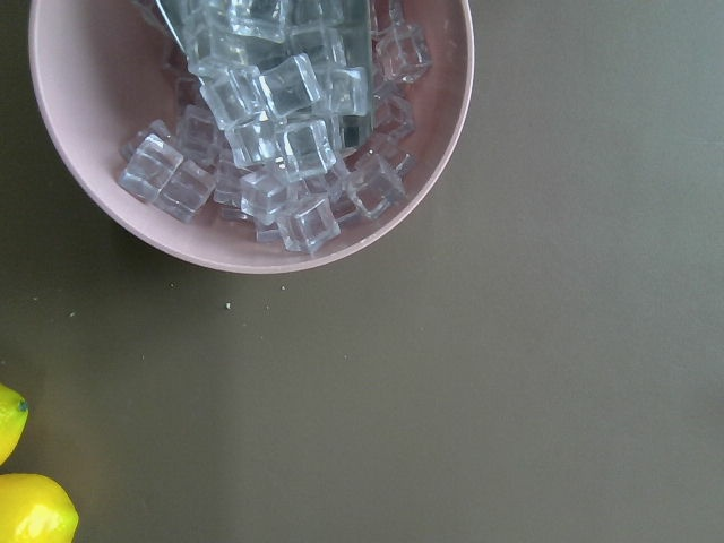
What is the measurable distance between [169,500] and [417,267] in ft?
0.754

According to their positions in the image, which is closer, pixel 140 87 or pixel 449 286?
pixel 140 87

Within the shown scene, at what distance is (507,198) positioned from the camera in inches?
13.80

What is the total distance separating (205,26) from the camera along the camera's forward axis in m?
0.244

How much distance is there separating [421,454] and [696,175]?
27.0 centimetres

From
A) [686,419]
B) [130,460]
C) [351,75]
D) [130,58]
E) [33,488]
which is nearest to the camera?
[351,75]

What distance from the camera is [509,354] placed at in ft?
1.184

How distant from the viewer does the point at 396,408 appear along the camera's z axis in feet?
1.176

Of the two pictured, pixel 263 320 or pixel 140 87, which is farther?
pixel 263 320

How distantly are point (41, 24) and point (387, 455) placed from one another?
1.030ft

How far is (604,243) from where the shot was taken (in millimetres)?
358

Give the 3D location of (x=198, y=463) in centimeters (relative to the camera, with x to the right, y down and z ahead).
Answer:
(-11.1, 13.0, 35.2)

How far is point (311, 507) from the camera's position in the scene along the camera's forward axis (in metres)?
0.360

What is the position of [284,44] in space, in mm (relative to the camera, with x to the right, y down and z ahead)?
(-38, -108, 250)

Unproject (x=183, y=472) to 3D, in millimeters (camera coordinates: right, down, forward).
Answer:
(-121, 136, 351)

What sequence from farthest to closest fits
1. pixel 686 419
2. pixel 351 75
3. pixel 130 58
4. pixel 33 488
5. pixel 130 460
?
pixel 686 419, pixel 130 460, pixel 33 488, pixel 130 58, pixel 351 75

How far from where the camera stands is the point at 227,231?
0.296 meters

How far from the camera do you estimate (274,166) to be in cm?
25.8

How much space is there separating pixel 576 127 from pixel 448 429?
0.222 meters

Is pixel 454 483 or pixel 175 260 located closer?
pixel 175 260

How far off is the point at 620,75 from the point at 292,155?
238 millimetres

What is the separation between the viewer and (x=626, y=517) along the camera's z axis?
0.379 metres

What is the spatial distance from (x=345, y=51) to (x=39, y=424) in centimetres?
30.3
